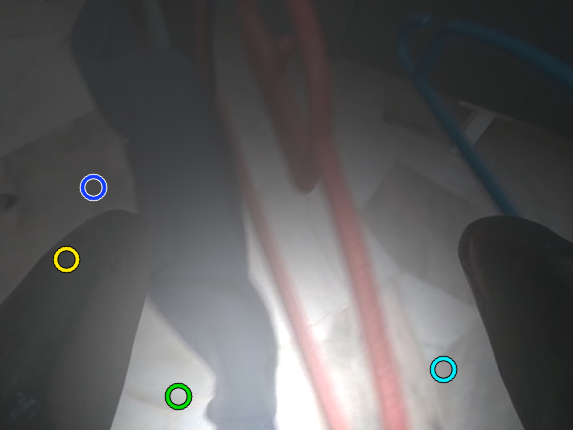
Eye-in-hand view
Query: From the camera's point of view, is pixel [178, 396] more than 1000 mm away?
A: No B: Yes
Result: A
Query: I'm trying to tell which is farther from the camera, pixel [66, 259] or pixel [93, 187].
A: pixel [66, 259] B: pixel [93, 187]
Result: B
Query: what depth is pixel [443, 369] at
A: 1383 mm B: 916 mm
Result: B
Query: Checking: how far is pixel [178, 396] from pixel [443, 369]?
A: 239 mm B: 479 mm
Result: B
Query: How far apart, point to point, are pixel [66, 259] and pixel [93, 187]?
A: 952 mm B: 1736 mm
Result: A
